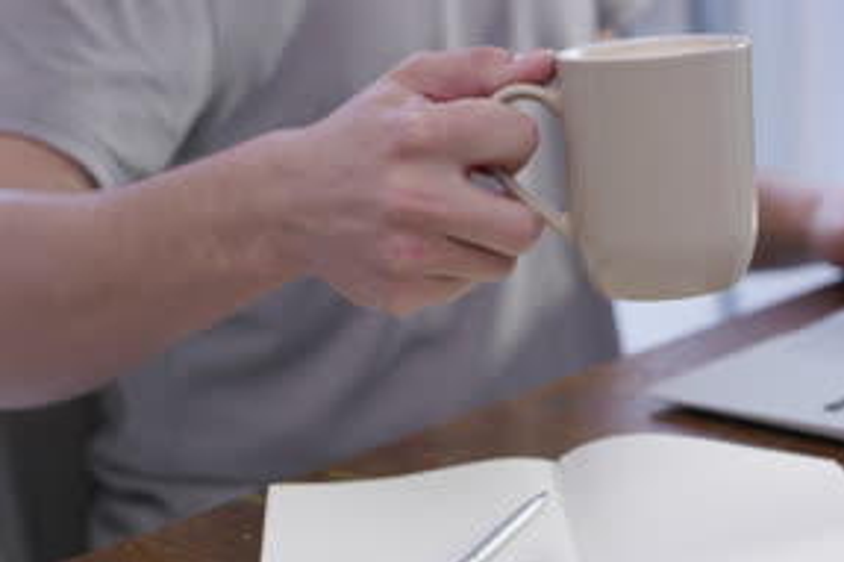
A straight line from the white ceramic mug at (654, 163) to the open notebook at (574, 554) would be 17.8 centimeters long.
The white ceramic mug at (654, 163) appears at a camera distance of 97.9 centimeters.
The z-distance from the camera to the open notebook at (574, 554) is 101.7 centimeters.
